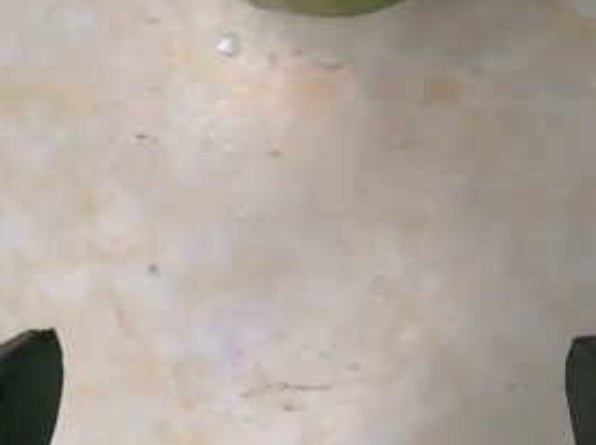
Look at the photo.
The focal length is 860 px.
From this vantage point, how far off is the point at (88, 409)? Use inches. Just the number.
12.9

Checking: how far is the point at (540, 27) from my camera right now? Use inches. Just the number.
11.4

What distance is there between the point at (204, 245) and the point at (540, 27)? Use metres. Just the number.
0.143

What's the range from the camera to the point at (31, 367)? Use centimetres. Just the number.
13.5

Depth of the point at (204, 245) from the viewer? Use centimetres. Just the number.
32.0

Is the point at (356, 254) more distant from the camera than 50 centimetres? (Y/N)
N

